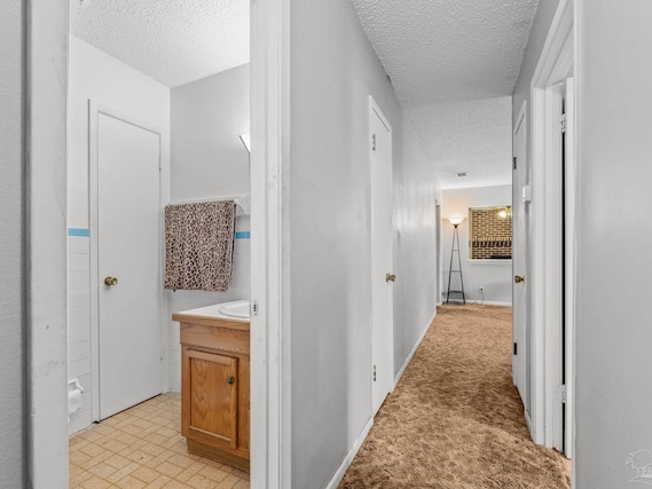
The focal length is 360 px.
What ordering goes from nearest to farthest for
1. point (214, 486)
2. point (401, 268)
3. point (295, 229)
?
point (295, 229)
point (214, 486)
point (401, 268)

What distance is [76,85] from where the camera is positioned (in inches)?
88.5

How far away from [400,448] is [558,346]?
1042 millimetres

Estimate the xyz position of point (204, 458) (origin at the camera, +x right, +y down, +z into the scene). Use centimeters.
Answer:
(-66, 116, 193)

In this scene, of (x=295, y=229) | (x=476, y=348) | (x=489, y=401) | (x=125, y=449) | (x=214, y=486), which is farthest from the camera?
(x=476, y=348)

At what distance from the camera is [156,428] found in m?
2.26

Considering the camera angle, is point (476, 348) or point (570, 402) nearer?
point (570, 402)

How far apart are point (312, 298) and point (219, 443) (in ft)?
3.29

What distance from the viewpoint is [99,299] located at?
2.37 m

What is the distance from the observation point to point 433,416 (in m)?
2.40

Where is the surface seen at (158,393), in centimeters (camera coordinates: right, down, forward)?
(-131, 116, 277)

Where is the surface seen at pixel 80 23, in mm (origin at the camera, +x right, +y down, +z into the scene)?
(-1442, -1300, 2084)

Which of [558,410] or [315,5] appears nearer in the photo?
[315,5]

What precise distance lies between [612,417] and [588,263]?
0.43 meters

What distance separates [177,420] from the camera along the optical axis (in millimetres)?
2368

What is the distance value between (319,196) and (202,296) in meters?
1.59

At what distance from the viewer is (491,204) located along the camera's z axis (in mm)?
7271

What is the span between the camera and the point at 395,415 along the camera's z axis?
242cm

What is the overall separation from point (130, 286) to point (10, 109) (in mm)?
2336

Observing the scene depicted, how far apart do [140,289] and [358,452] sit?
1.89 metres

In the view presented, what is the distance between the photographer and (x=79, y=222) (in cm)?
228

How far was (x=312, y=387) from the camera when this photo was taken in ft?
4.78

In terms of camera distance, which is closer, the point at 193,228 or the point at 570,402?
the point at 570,402
